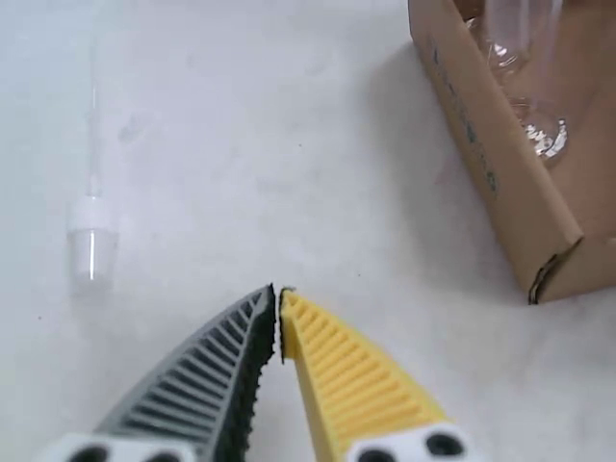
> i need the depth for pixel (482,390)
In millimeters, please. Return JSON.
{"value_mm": 183}
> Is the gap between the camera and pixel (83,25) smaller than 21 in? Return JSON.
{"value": true}
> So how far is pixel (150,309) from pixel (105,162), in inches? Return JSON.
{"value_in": 5}
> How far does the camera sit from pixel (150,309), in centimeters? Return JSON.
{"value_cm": 22}
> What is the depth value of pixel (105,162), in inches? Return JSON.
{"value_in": 11}
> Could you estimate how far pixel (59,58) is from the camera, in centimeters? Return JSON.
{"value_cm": 36}
